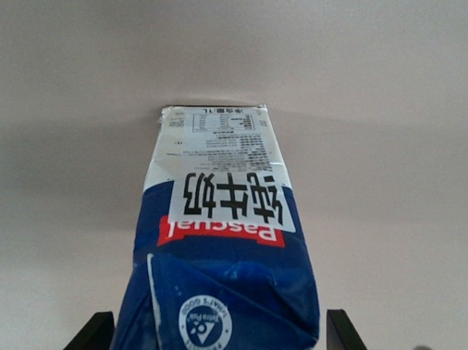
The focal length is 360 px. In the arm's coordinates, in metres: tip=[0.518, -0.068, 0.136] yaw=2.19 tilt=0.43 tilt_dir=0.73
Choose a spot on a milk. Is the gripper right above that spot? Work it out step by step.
Milk: pixel (220, 239)
Going straight down, the gripper lands at: (219, 171)
Offset right in the image: about 0.001 m
Offset up in the image: about 0.052 m (measured in the arm's xy plane; from this camera angle, the point appears below the landing spot)
Image right, in the arm's axes = (cos(yaw), sin(yaw)) = (cos(2.19), sin(2.19)) = (-0.580, 0.814)
Image up, in the arm's axes = (-sin(yaw), cos(yaw)) = (-0.814, -0.580)
Move = offset right * image right + offset up * image up = 0.001 * (-0.580, 0.814) + 0.052 * (-0.814, -0.580) = (-0.043, -0.029) m
Goal = tip + move = (0.518, -0.068) + (-0.043, -0.029) = (0.475, -0.097) m
Distance to move = sqrt((-0.043)^2 + (-0.029)^2) = 0.052 m
Lined up (within 0.02 m)? 0.052 >= 0.02, so no
